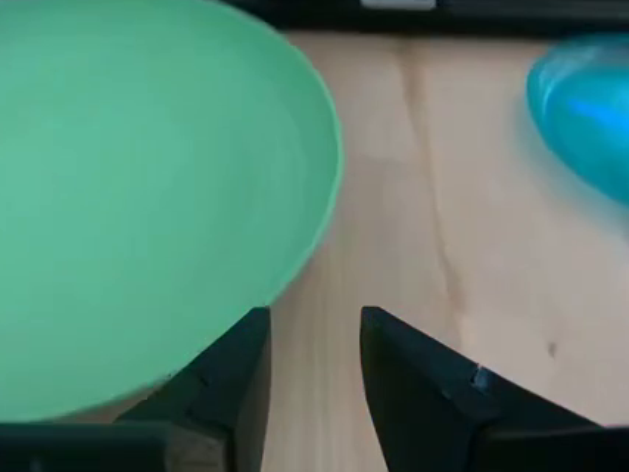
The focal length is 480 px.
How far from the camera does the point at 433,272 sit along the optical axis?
22.3cm

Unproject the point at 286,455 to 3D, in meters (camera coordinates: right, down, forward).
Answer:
(-0.010, 0.078, 0.168)

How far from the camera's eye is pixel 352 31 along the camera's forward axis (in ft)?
1.096

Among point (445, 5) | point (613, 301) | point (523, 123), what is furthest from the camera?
point (445, 5)

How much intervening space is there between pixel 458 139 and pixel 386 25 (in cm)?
10.6

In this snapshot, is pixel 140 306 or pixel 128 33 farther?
pixel 128 33

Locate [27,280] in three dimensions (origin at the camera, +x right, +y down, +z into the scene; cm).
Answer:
(-12.4, 1.9, 19.3)

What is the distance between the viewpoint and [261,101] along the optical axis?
24.2 centimetres

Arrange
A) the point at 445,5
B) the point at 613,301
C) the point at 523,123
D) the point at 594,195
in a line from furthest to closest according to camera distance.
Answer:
the point at 445,5 > the point at 523,123 > the point at 594,195 > the point at 613,301

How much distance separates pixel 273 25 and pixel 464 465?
315 millimetres

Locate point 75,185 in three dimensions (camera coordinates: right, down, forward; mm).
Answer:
(-119, -25, 227)

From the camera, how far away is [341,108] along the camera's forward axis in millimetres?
288

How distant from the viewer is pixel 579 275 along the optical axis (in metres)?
0.230

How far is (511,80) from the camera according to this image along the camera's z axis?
321 mm

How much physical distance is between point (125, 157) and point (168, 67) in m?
0.060

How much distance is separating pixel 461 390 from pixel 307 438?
118 millimetres

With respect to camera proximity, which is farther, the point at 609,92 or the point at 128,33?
the point at 609,92

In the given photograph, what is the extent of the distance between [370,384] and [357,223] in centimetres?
14.3

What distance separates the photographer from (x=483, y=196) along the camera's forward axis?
25.5 cm

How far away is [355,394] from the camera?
0.184 m

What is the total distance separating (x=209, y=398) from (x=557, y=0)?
1.295 ft

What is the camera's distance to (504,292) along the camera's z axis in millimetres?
220
